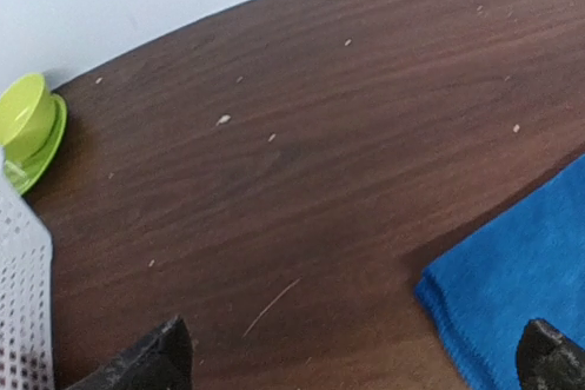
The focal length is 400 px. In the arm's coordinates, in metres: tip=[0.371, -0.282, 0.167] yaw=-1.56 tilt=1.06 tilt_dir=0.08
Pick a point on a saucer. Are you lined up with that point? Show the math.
Saucer: pixel (35, 165)
Going straight down, the gripper lands at: (385, 374)
Error right in the image ≈ -0.372 m
Error up in the image ≈ 0.168 m
Image right, in the arm's axes = (cos(yaw), sin(yaw)) = (cos(-1.56), sin(-1.56)) = (0.011, -1.000)
Image up, in the arm's axes = (-sin(yaw), cos(yaw)) = (1.000, 0.011)
Move = error right × image right + error up × image up = -0.372 × (0.011, -1.000) + 0.168 × (1.000, 0.011) = (0.164, 0.374) m
Goal = tip + move = (0.371, -0.282) + (0.164, 0.374) = (0.535, 0.092) m
Length of the move = √(0.164² + 0.374²) = 0.408 m
Lined up (within 0.02 m)? 0.408 ≥ 0.02, so no
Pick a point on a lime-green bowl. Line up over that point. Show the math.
Lime-green bowl: pixel (17, 137)
Going straight down, the gripper lands at: (385, 374)
Error right in the image ≈ -0.366 m
Error up in the image ≈ 0.174 m
Image right, in the arm's axes = (cos(yaw), sin(yaw)) = (cos(-1.56), sin(-1.56)) = (0.011, -1.000)
Image up, in the arm's axes = (-sin(yaw), cos(yaw)) = (1.000, 0.011)
Move = error right × image right + error up × image up = -0.366 × (0.011, -1.000) + 0.174 × (1.000, 0.011) = (0.170, 0.368) m
Goal = tip + move = (0.371, -0.282) + (0.170, 0.368) = (0.541, 0.086) m
Length of the move = √(0.170² + 0.368²) = 0.405 m
Lined up already (within 0.02 m)? 0.405 ≥ 0.02, so no
